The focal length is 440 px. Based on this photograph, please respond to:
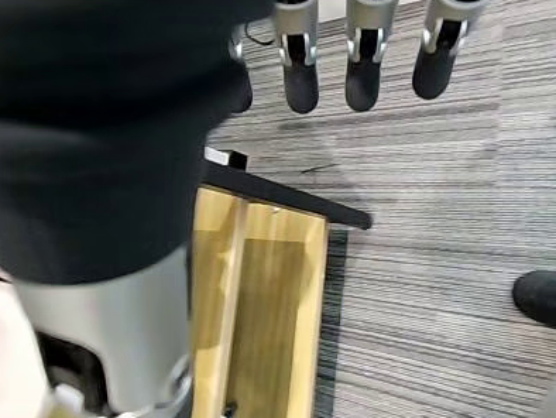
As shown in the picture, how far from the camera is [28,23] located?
0.039 m

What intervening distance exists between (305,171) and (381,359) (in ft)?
1.088

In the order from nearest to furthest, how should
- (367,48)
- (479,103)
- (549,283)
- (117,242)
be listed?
1. (117,242)
2. (367,48)
3. (549,283)
4. (479,103)

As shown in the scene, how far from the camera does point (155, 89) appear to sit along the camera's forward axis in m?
0.048

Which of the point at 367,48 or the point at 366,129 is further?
the point at 366,129

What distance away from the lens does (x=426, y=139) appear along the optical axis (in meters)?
0.680

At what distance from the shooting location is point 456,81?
0.668 metres

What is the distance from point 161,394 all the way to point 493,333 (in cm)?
61.7

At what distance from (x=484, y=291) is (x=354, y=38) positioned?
547 millimetres

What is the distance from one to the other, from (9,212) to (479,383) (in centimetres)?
65.8

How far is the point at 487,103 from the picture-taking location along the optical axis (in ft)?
2.097

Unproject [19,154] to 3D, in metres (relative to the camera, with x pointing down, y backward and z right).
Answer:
(-0.005, -0.044, -0.026)

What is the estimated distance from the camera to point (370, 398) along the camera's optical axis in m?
0.668

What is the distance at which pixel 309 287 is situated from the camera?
2.108 feet

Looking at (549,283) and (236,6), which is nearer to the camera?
(236,6)

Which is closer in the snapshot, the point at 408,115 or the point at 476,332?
the point at 476,332

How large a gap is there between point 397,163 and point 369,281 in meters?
0.191

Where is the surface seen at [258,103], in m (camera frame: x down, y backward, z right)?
(-0.210, -0.877, -0.038)

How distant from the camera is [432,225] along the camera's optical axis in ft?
2.155

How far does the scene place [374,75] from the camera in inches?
6.53

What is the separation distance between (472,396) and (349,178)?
0.357 metres

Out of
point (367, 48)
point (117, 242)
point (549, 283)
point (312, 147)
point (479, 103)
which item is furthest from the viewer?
point (312, 147)

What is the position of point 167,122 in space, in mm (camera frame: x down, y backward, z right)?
(-10, -50, -13)
